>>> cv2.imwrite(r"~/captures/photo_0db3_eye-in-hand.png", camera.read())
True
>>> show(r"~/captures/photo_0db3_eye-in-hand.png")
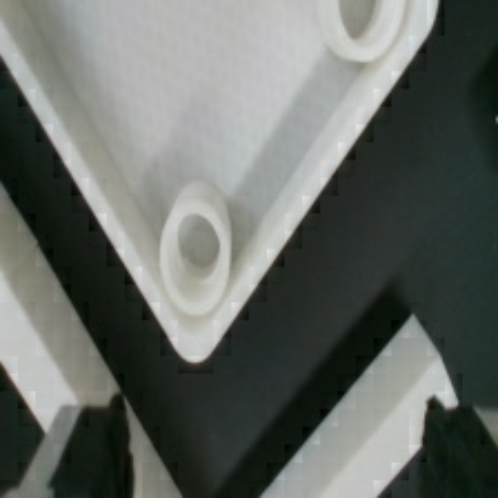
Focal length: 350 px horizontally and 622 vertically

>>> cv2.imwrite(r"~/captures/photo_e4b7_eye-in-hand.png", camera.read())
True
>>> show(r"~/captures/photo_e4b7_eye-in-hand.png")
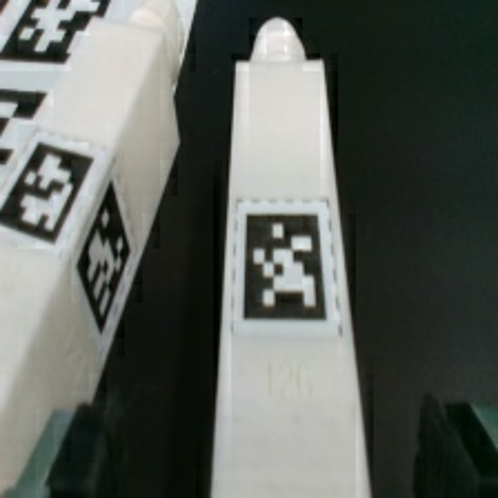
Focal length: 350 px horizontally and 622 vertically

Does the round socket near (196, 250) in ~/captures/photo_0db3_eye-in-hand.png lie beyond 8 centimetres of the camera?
yes

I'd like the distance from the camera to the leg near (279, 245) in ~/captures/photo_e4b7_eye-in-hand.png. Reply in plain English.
The camera is 8.8 centimetres from the leg near (279, 245) in ~/captures/photo_e4b7_eye-in-hand.png.

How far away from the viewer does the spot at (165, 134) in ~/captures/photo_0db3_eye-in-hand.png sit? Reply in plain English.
The depth is 18.2 centimetres.

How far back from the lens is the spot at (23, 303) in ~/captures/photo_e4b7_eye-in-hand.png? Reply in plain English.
Looks like 8.3 centimetres.

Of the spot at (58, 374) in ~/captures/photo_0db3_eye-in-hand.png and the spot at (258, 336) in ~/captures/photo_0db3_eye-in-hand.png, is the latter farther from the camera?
yes

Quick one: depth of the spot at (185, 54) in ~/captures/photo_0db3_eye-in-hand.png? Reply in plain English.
Close to 17.6 centimetres.

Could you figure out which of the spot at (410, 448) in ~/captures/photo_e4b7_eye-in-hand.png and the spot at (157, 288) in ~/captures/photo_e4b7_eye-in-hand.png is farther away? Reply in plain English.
Looks like the spot at (157, 288) in ~/captures/photo_e4b7_eye-in-hand.png.

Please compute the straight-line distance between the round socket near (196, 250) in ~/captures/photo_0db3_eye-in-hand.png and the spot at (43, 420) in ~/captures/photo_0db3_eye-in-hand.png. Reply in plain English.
The distance is about 8.9 centimetres.

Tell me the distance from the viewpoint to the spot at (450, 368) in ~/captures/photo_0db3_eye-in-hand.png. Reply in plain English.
About 21.2 centimetres.

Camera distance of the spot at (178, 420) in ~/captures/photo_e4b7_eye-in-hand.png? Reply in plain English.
Its depth is about 10.3 centimetres.

